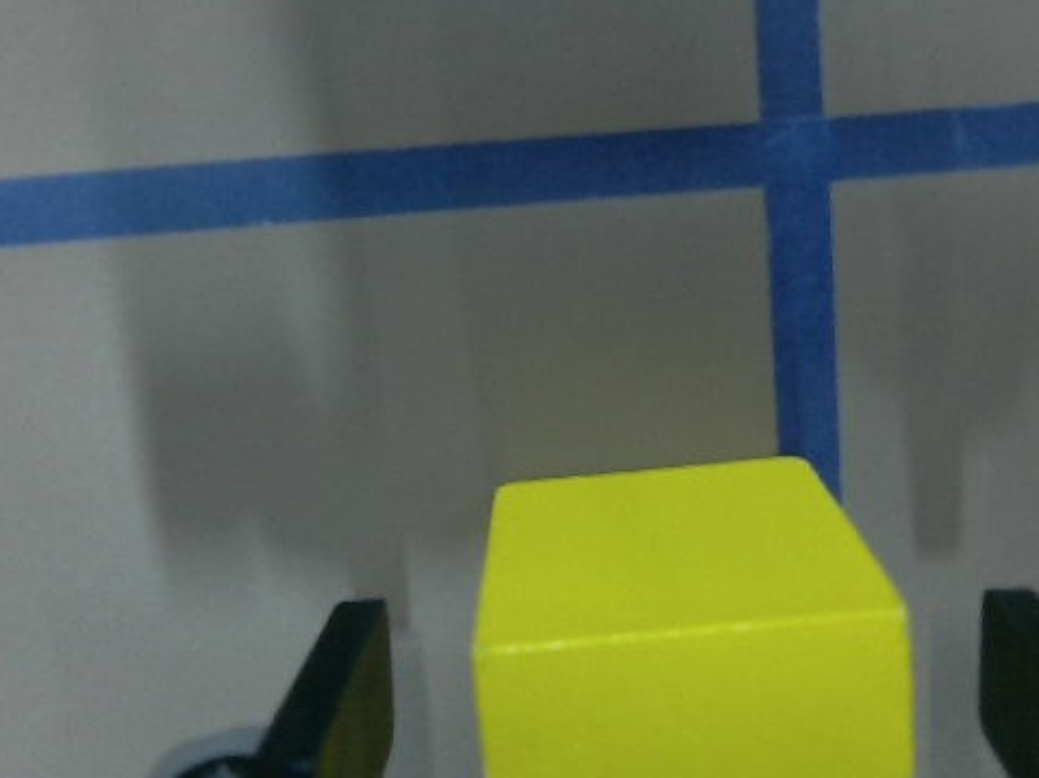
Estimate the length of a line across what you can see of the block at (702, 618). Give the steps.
Physical span ≈ 4.9 cm
Edges: (479, 618), (905, 618)
Span in pixels = 905 − 479 = 426 px
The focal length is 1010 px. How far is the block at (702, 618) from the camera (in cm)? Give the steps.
Depth = focal length × physical span / span in pixels = 1010 × 4.9 / 426 = 11.6 cm
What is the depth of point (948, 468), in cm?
16.6
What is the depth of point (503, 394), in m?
0.159
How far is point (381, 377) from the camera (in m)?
0.157
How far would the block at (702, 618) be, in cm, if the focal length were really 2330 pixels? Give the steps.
Depth = focal length × physical span / span in pixels = 2330 × 4.9 / 426 = 26.8 cm
